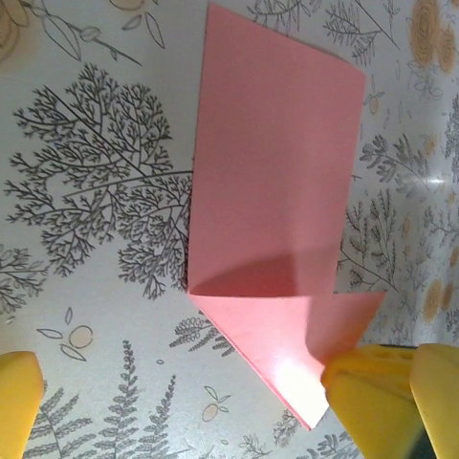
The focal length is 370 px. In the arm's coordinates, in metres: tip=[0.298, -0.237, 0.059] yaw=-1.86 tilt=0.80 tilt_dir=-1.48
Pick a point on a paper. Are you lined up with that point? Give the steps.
Paper: pixel (279, 109)
Spot straight below the gripper: (135, 316)
Error right in the image ≈ 0.069 m
Error up in the image ≈ 0.072 m
Image right, in the arm's axes = (cos(yaw), sin(yaw)) = (cos(-1.86), sin(-1.86)) = (-0.285, -0.958)
Image up, in the arm's axes = (-sin(yaw), cos(yaw)) = (0.958, -0.285)
Move = error right × image right + error up × image up = 0.069 × (-0.285, -0.958) + 0.072 × (0.958, -0.285) = (0.049, -0.087) m
Target = tip + move = (0.298, -0.237) + (0.049, -0.087) = (0.347, -0.324) m
Distance to move = √(0.049² + (-0.087)²) = 0.100 m
Lined up (within 0.02 m)? 0.100 ≥ 0.02, so no
